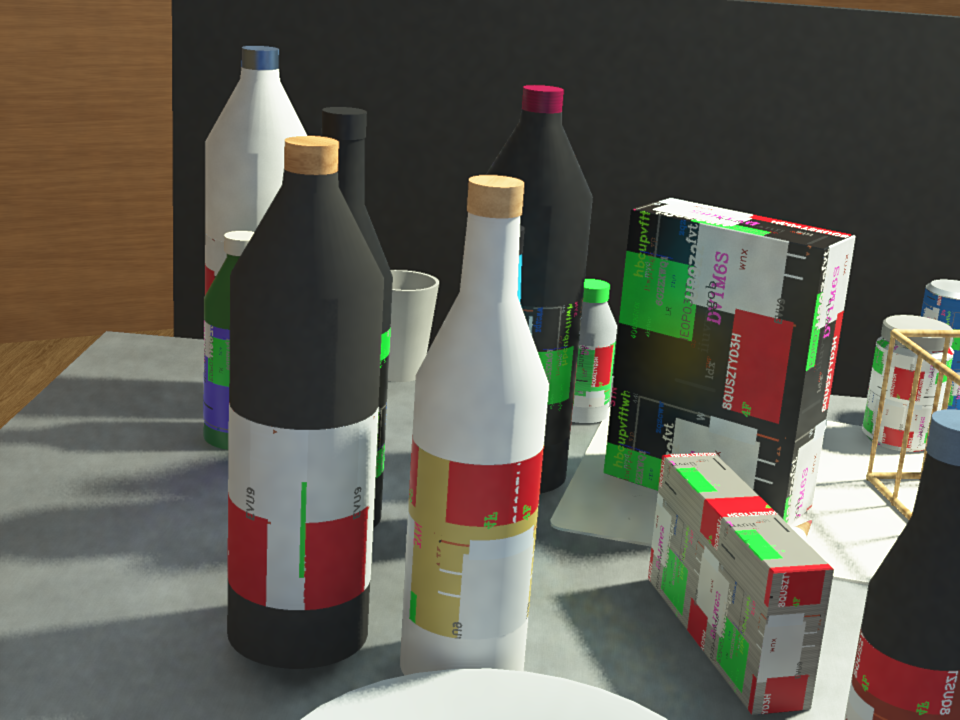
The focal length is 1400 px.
1. If you measured straight from the jar at pixel x=904, y=383 to the bottle at pixel x=303, y=422 with a ruler, what would you get, in inches?
Approximately 24.8 inches.
2. How much is the distance from the box at pixel x=727, y=347 to the surface at x=798, y=524, in inches?
Approximately 5.9 inches.
3. From the camera, how far is the jar at pixel x=904, y=383, in inches?
Approximately 47.6 inches.
4. Which is closest to the camera between the bottle at pixel x=303, y=422 and the box at pixel x=727, y=347?
The bottle.
5. Estimate the distance that separates the surface at x=801, y=597 and the surface at x=662, y=334. I need it in inches.
Approximately 12.6 inches.
